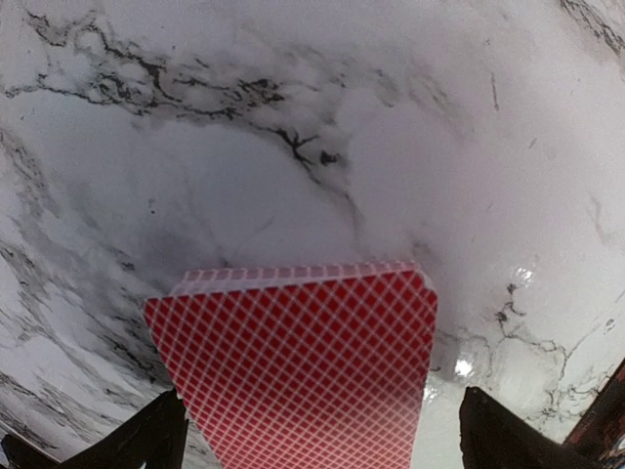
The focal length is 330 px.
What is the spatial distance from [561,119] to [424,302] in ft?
0.205

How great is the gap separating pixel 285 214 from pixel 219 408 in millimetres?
54

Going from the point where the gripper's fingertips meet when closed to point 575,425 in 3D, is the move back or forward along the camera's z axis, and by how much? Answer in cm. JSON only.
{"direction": "forward", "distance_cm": 2.7}

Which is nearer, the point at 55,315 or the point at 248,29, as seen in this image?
the point at 248,29

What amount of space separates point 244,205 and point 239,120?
0.065 ft

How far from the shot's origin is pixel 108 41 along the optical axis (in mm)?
60

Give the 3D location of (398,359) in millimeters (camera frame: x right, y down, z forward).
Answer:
(19, 27, 72)

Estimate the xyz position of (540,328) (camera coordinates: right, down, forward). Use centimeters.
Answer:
(7.6, 3.0, 9.3)

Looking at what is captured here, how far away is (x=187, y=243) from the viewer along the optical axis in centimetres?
8.0

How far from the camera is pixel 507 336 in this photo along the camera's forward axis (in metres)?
0.093

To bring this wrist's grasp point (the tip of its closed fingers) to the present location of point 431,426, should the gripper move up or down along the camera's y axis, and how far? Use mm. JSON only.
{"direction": "down", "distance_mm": 18}

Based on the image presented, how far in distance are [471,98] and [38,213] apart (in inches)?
4.89

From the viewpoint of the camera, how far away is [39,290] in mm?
85

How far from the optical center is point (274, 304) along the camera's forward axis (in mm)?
67

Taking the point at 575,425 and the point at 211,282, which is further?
the point at 575,425

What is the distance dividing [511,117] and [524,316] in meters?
0.062

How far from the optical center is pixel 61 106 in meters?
0.065

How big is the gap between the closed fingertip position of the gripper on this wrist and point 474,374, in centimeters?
5.3

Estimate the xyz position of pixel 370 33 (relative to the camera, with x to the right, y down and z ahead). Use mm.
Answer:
(11, -46, 62)

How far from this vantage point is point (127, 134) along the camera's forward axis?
0.069 m

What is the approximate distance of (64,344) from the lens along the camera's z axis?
94mm

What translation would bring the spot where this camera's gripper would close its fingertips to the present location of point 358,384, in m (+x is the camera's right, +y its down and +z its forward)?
(0.009, -0.018, -0.018)

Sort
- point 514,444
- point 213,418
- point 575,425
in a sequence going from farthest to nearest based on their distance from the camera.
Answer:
point 575,425 → point 213,418 → point 514,444

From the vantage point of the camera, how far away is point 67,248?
0.080 metres

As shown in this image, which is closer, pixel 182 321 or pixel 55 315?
pixel 182 321

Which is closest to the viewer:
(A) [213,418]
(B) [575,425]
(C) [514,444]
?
(C) [514,444]

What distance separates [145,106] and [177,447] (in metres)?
0.098
